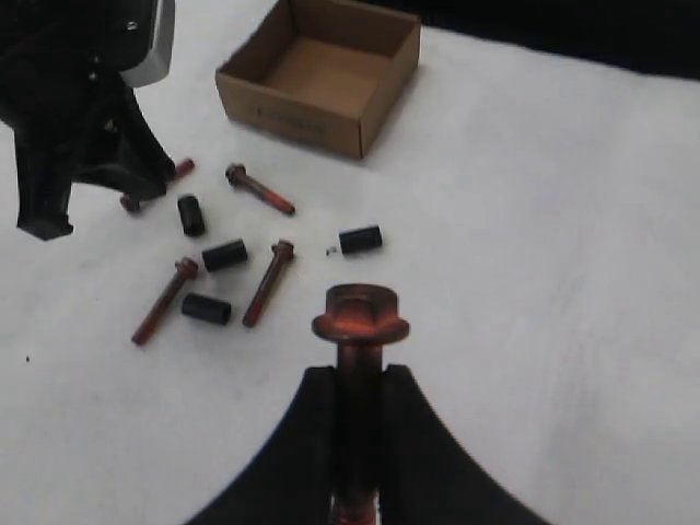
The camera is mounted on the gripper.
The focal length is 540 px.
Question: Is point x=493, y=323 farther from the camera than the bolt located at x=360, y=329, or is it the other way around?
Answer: point x=493, y=323

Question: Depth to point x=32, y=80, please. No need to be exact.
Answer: about 26 centimetres

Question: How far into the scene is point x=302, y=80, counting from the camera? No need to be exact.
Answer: about 57 centimetres

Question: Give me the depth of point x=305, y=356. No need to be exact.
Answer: about 40 centimetres

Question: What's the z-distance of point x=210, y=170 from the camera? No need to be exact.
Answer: about 51 centimetres

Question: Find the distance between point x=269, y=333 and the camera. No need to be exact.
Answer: about 41 centimetres

